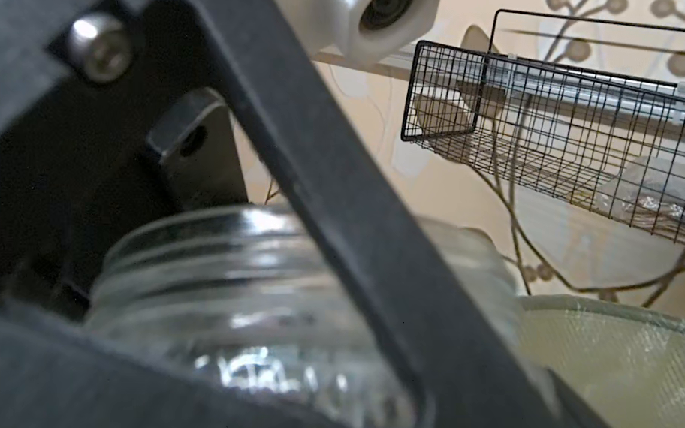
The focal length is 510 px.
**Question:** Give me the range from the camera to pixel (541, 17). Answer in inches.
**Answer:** 21.7

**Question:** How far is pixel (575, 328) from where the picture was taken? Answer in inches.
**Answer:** 14.1

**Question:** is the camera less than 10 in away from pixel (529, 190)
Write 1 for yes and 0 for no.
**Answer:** 0

